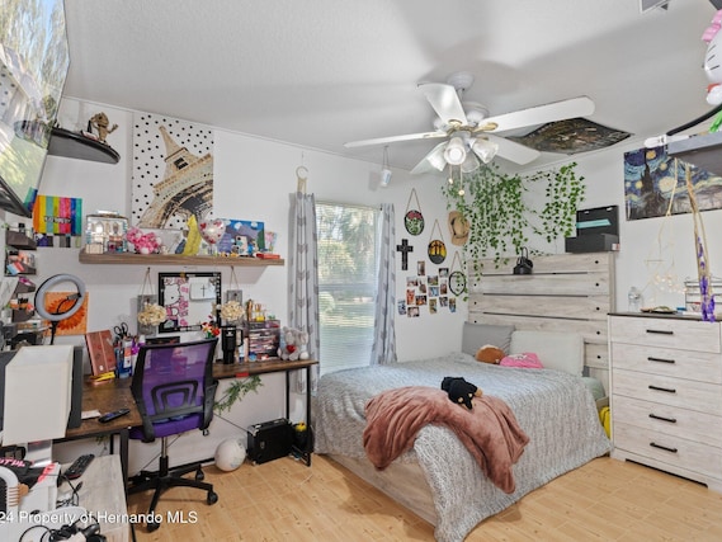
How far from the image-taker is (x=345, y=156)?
158 inches

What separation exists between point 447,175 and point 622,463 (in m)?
3.11

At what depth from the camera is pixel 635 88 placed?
2.55 meters

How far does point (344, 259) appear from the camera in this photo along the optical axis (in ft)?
13.2

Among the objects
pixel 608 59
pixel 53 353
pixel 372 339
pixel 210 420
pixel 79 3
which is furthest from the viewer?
pixel 372 339

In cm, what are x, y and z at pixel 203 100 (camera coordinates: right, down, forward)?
(-107, -116, 285)

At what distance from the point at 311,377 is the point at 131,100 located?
241cm

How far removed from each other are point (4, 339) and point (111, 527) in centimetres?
117

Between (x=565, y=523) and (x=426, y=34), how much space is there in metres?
2.77

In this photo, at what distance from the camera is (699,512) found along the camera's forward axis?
94.4 inches

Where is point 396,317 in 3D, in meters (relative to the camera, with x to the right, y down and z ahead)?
(0.38, 0.49, 4.30)

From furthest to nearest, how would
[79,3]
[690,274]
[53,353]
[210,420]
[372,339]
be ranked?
[372,339], [690,274], [210,420], [79,3], [53,353]

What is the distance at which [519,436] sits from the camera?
2528 mm

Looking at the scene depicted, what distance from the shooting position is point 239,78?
2.52m

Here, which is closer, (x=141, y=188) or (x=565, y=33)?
(x=565, y=33)

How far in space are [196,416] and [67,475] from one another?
1.01m

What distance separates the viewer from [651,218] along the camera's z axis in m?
3.47

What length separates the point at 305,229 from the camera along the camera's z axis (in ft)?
11.8

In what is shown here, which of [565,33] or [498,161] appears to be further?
[498,161]

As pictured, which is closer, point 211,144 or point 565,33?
point 565,33

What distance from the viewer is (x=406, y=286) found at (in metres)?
4.39

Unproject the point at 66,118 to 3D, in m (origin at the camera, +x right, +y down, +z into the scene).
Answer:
(-1.95, -1.01, 2.79)

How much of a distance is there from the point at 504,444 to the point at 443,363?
164cm
